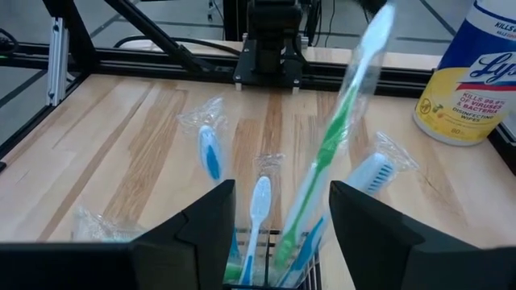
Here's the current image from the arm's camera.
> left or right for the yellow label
right
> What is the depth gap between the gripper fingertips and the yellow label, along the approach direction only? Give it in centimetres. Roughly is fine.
26cm
